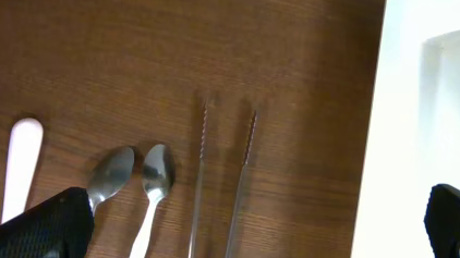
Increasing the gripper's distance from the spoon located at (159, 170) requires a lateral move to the right.
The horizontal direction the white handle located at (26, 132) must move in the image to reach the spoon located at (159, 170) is right.
